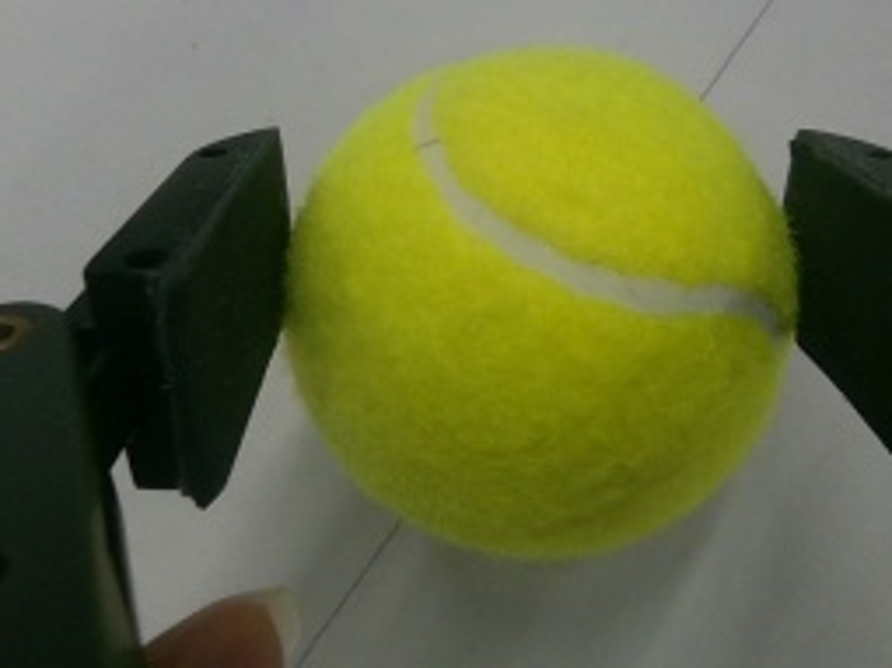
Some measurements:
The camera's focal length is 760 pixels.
The physical width of the tennis ball comes out to 2 inches.
